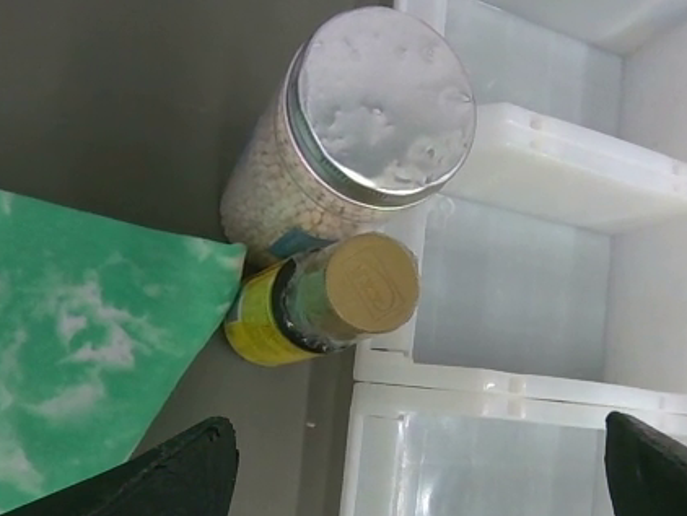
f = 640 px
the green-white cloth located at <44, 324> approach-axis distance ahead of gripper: 7.7 centimeters
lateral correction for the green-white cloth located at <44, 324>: left
